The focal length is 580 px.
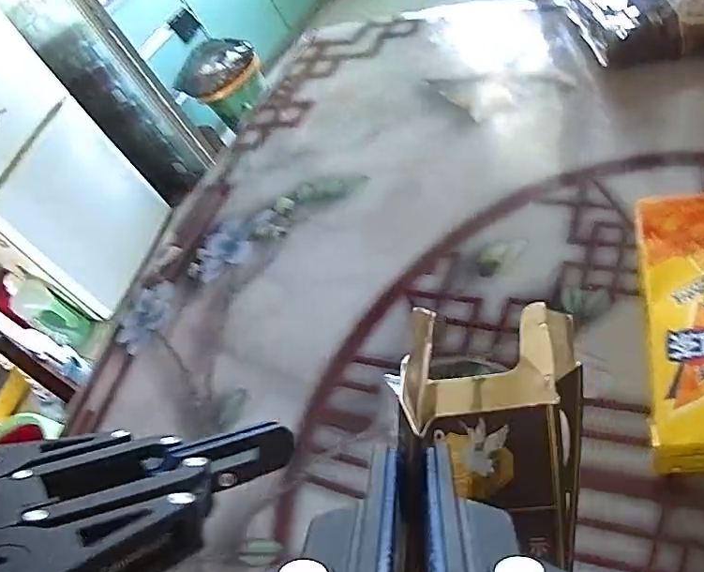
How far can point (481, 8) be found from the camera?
51.6 centimetres

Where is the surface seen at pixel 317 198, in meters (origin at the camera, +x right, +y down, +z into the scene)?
(-0.027, -0.067, 0.440)

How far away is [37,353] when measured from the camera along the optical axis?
29.91 inches

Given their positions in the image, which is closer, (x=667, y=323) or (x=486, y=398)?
(x=486, y=398)

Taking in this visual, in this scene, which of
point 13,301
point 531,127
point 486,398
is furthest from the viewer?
point 13,301

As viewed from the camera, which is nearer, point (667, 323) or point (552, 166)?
point (667, 323)

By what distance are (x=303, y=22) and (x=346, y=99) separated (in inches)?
92.75

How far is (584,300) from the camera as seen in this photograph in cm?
28.9

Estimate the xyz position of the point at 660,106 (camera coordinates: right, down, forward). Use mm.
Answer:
(209, -127, 343)

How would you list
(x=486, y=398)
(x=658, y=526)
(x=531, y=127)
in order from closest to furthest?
1. (x=486, y=398)
2. (x=658, y=526)
3. (x=531, y=127)

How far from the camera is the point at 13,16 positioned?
1.553m

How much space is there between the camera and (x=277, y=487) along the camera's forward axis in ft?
1.008

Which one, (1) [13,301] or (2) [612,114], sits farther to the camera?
(1) [13,301]

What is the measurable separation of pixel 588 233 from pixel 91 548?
0.962 ft

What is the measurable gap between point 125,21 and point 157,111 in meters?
0.406

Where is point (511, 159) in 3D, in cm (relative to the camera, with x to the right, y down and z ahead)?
(10.6, -8.6, 37.4)

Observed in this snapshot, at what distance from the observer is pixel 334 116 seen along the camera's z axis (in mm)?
500

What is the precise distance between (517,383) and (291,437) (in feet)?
0.407

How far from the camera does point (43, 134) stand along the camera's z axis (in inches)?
62.10

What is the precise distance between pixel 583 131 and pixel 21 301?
190.6cm

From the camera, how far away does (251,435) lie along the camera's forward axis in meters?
0.220

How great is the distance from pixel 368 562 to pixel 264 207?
40.4 cm

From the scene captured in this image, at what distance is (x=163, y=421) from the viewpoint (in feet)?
1.243
